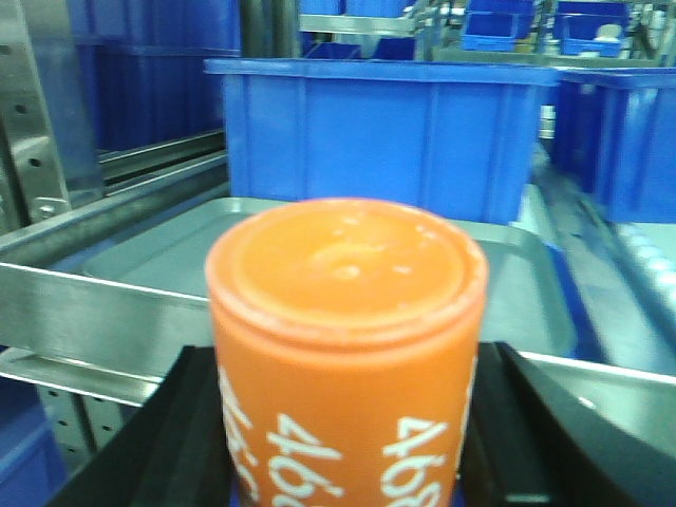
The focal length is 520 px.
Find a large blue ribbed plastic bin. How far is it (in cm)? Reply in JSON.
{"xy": [437, 137], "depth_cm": 53.6}
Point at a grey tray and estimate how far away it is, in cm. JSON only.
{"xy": [526, 312], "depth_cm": 39.6}
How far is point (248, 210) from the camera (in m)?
0.598
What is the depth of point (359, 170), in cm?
57.0
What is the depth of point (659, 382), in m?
0.279
